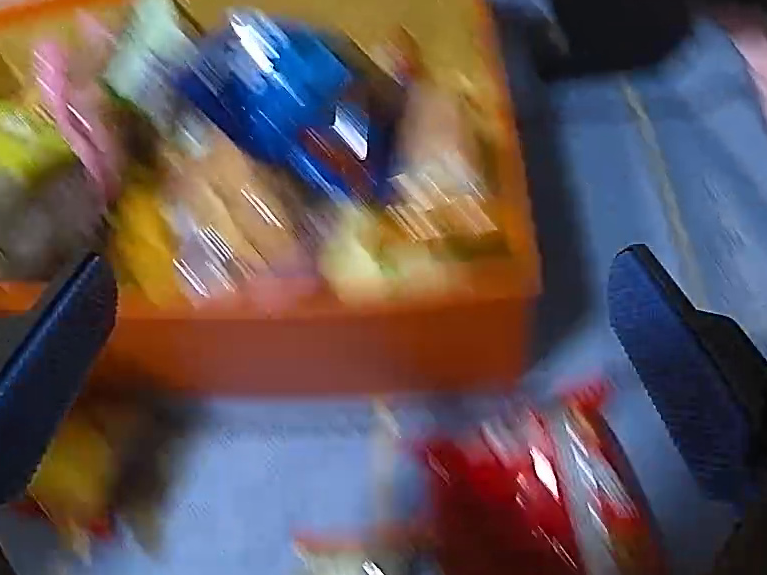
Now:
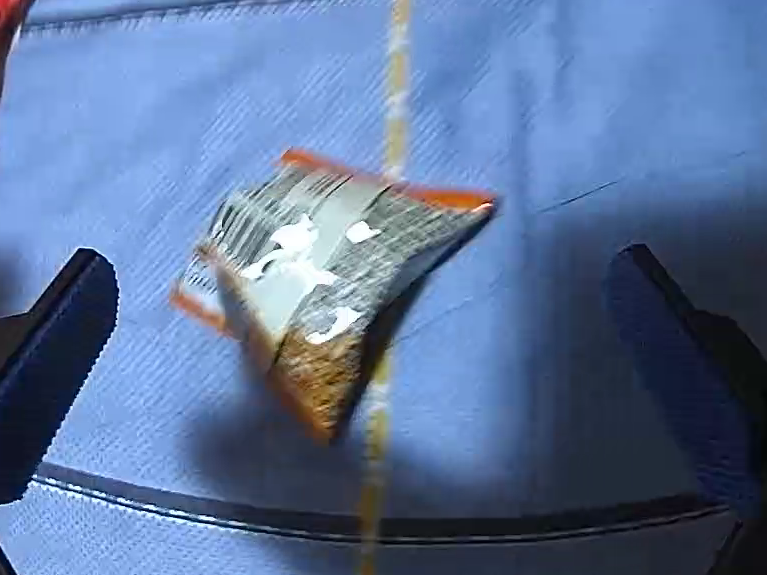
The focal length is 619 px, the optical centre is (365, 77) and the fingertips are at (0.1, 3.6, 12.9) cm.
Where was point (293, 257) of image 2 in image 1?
out of view
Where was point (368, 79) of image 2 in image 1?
[359, 487]
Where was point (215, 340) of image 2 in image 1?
out of view
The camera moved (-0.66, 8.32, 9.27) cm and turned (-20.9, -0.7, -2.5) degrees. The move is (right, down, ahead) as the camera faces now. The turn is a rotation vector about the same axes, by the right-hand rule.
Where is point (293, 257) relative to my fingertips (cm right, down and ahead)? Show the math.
Match in image 1: out of view, so can't triangulate
Depth ≈ 14.0 cm
Right of the camera = (x - centre x) × depth / focal length = (293 - 365) × 14.0 / 619 = -1.6 cm
Down from the camera = (y - centre y) × depth / focal length = (257 - 77) × 14.0 / 619 = 4.1 cm
Offset = (right, down, depth) - fingertips = (-1.6, 4.1, 14.0) - (0.1, 3.6, 12.9) = (-1.7, 0.5, 1.1) cm
Between the fingers? maybe
